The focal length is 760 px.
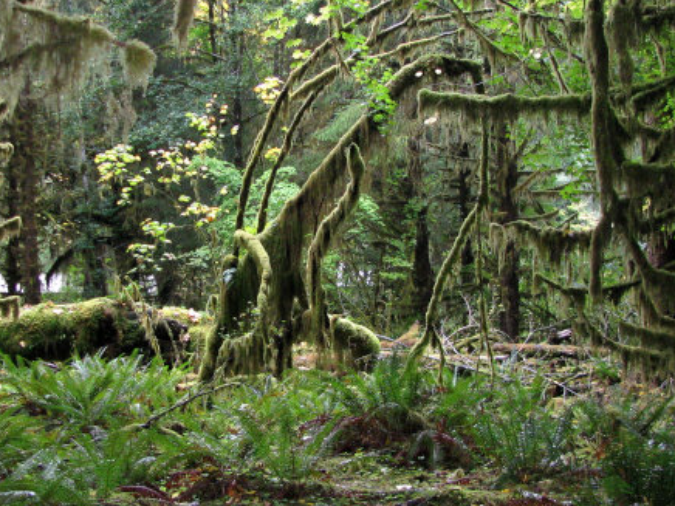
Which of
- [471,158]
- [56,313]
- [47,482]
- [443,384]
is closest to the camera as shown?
[47,482]

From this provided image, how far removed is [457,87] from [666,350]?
4.04 metres

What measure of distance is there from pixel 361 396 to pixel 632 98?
3937 mm

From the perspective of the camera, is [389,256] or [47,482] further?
[389,256]

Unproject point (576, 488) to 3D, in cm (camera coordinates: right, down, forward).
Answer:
(181, 178, 578)

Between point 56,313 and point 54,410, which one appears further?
point 56,313

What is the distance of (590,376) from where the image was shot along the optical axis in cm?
944

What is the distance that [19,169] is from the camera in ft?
51.4

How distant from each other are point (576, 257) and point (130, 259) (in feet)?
49.5

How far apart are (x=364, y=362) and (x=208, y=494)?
12.7ft

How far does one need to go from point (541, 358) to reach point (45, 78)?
899 cm

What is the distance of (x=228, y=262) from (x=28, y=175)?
28.2 ft

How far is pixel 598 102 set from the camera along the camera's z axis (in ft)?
19.3

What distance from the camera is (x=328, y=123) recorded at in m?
17.2

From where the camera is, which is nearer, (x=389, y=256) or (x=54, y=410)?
(x=54, y=410)

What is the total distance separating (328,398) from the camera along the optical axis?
8414mm

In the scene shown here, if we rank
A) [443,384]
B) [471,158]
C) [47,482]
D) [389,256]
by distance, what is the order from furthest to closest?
[389,256] > [471,158] > [443,384] > [47,482]

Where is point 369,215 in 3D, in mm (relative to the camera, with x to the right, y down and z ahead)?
(646, -756, 15599)

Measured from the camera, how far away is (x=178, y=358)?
11238 mm

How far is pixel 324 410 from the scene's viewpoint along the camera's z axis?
27.1 feet

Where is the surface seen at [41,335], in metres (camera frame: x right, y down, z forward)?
(-4.47, 1.24, 11.33)

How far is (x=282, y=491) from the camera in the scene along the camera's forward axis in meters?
6.02

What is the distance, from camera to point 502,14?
8.19 m
